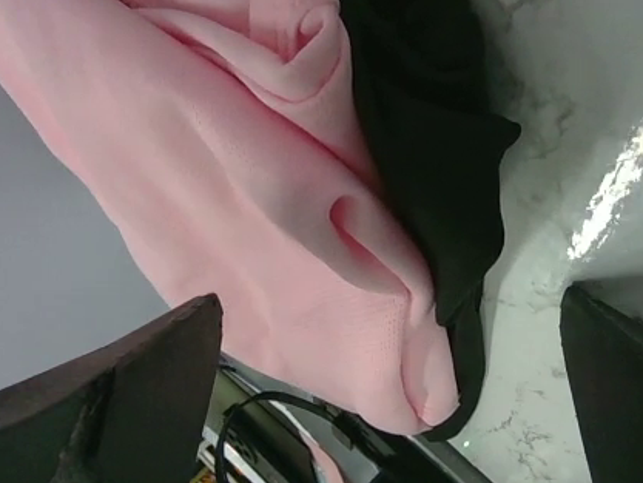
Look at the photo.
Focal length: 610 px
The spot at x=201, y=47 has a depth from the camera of 13.1 cm.
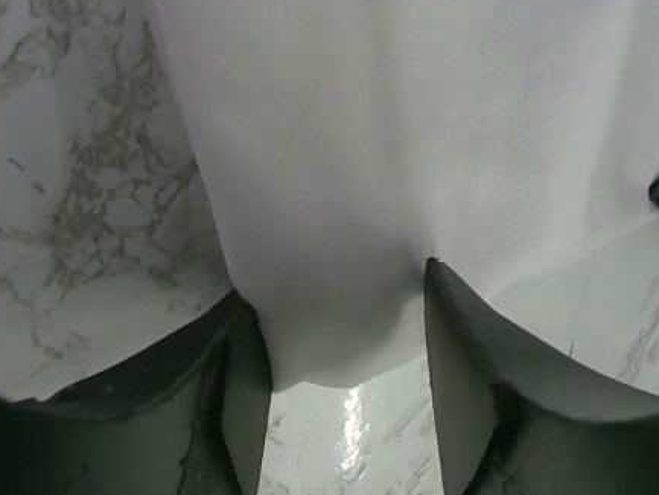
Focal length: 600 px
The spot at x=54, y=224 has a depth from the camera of 12.0 cm.
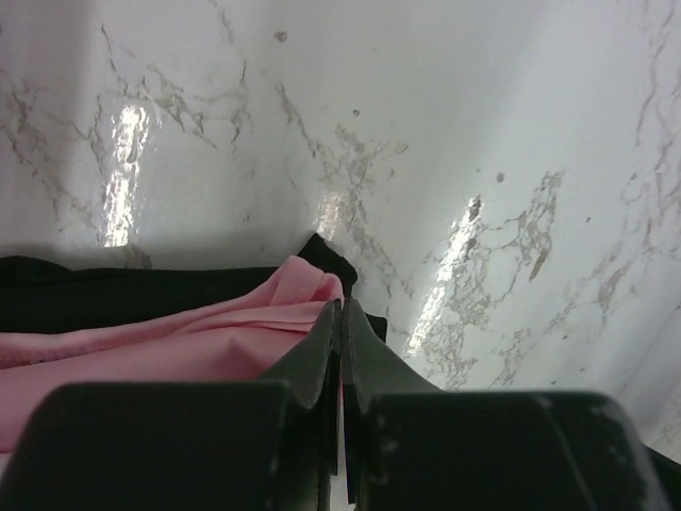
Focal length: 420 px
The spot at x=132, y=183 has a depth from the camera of 15.6 cm.
